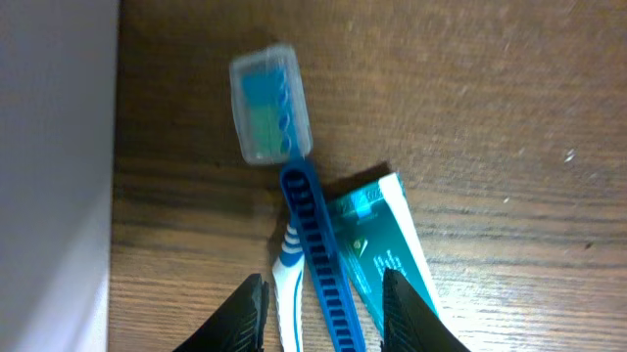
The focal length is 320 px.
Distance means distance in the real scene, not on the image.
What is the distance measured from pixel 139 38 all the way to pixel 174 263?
0.09 meters

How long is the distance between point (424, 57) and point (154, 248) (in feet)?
0.42

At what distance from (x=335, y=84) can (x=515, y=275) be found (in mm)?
104

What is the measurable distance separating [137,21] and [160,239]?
8.3 centimetres

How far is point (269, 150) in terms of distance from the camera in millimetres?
114

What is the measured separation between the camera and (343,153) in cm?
12.2

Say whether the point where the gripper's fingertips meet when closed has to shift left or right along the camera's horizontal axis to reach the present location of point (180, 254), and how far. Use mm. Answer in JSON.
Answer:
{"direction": "left", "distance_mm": 52}

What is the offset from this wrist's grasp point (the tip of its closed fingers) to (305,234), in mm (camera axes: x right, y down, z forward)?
(-2, -14, 18)

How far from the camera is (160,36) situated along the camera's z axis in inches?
4.61

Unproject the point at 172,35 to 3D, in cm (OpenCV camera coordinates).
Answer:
(-5.1, -5.2, 11.7)

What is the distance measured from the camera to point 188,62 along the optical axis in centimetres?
11.8

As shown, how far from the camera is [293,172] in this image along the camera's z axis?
0.11 meters

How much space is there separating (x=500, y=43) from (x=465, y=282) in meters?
0.09

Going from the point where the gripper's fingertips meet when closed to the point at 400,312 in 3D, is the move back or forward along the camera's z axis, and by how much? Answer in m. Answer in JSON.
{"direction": "back", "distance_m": 0.024}

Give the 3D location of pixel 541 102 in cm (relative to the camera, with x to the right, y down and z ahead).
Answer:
(8.7, -2.8, 11.9)

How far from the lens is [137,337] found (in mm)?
131

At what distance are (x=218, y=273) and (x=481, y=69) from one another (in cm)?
12.9

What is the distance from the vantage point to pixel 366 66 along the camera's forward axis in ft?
0.39

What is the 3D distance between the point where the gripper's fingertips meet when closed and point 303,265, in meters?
0.03

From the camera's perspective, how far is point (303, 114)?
0.384 ft

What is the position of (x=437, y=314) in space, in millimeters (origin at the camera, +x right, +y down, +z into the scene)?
(48, 53, 119)

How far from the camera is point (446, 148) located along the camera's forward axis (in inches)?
4.74
